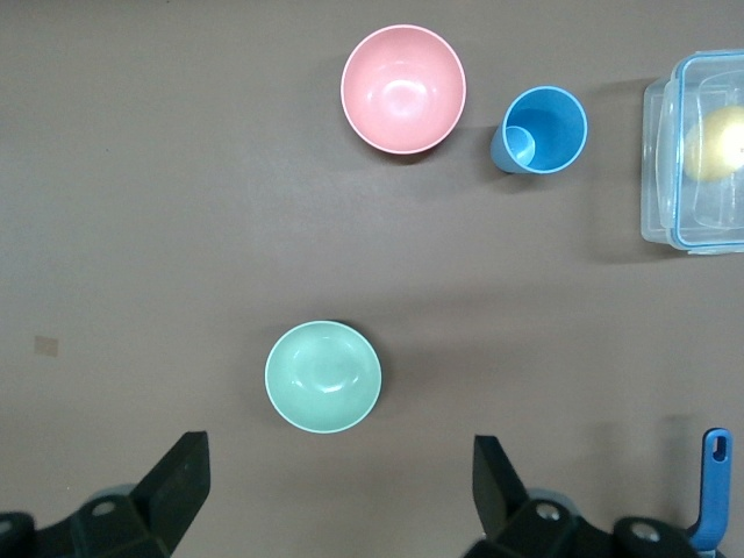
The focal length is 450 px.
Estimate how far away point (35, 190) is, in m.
0.55
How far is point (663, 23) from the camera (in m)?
0.53
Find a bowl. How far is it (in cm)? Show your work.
Location: (403, 76)
Opposite edges: (358, 44), (448, 134)
Span in the image = √((448 - 358)² + (134 - 44)²) = 127 px
Physical span ≈ 13.7 cm
Distance from the camera = focal length × physical span / span in the image = 450 × 13.7 / 127 = 48.5 cm
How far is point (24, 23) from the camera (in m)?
0.53
